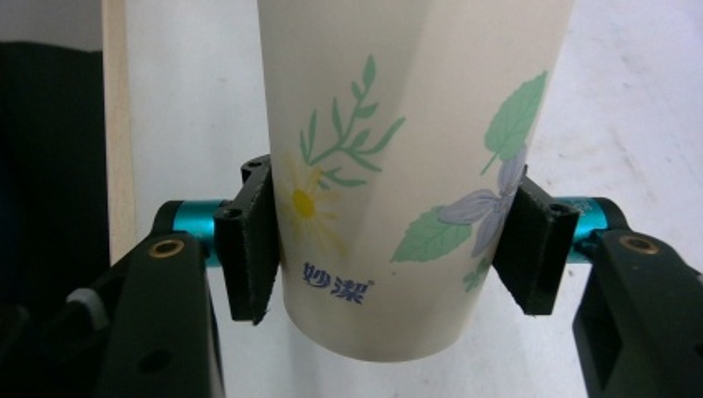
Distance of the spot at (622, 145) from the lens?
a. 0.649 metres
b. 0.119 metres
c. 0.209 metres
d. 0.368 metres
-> c
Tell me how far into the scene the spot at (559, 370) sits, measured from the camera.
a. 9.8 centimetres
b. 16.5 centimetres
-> b
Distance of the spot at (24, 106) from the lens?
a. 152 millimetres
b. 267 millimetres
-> b
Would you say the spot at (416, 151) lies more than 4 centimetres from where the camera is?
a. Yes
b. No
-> a
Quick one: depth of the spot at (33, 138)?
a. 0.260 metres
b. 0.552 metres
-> a
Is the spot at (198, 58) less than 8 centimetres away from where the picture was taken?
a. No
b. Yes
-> a
